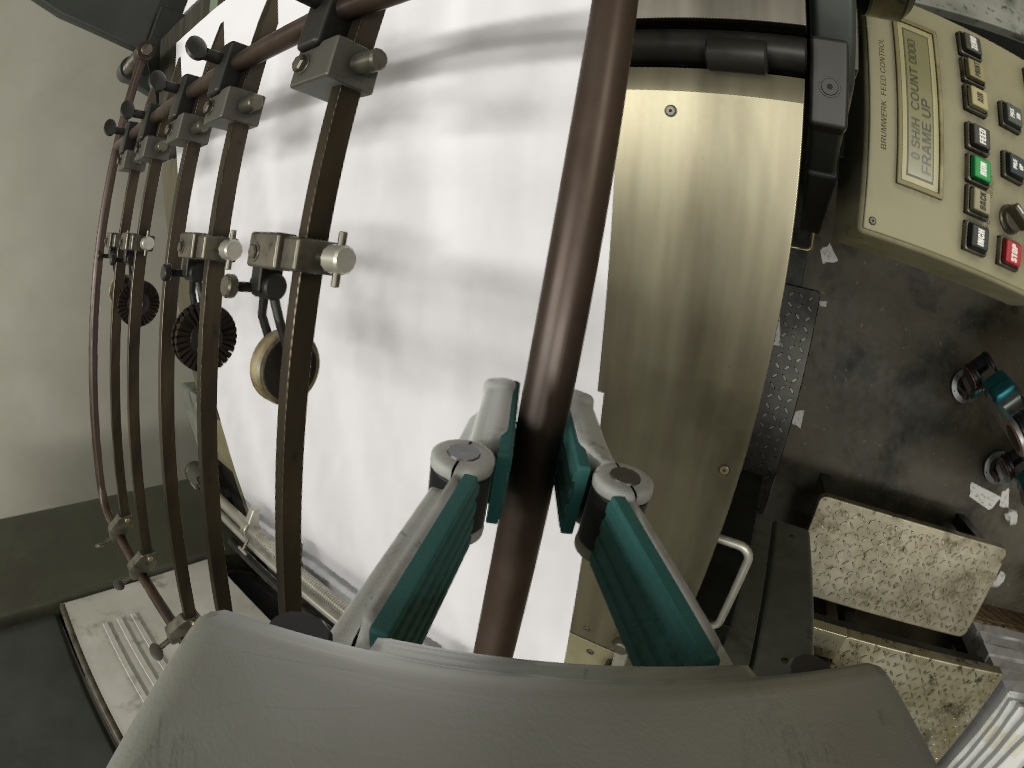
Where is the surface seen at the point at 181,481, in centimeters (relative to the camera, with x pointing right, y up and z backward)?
(-88.5, -26.1, -106.9)

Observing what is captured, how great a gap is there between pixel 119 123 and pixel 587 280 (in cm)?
79.6

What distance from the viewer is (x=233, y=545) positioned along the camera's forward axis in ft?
2.826

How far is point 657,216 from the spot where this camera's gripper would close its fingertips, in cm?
16.5

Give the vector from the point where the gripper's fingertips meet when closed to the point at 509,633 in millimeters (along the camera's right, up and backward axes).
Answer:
(-9, -77, 5)

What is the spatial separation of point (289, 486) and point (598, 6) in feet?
0.913

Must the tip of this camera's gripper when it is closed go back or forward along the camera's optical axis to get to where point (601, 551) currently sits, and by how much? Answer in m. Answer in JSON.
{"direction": "back", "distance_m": 0.053}

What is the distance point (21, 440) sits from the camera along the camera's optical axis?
109.6 cm

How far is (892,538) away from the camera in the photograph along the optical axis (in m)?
0.816

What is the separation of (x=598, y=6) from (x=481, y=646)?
0.237 metres

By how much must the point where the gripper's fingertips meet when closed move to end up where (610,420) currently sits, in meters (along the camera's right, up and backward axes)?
(0.060, -0.008, -0.158)

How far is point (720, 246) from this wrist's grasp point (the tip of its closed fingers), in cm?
16.3

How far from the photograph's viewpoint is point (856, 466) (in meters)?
1.089

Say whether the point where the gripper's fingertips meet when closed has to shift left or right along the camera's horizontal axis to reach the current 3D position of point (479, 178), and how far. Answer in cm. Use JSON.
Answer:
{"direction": "left", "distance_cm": 3.1}

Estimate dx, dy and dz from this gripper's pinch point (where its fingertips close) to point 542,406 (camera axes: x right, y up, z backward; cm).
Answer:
(0.1, 1.0, 2.2)

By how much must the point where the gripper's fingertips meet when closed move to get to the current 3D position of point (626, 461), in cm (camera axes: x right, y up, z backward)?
(7.3, -3.8, -16.3)

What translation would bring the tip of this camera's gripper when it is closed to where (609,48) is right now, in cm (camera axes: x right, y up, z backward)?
(2.3, 12.5, 4.4)

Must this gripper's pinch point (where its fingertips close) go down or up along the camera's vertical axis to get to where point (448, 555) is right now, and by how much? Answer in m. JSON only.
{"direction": "down", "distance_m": 0.020}

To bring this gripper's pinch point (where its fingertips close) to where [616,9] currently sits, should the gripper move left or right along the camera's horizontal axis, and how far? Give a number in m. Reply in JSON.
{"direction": "right", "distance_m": 0.027}

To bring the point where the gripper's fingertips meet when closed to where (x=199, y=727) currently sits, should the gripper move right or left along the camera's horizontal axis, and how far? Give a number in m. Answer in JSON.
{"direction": "left", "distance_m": 0.038}
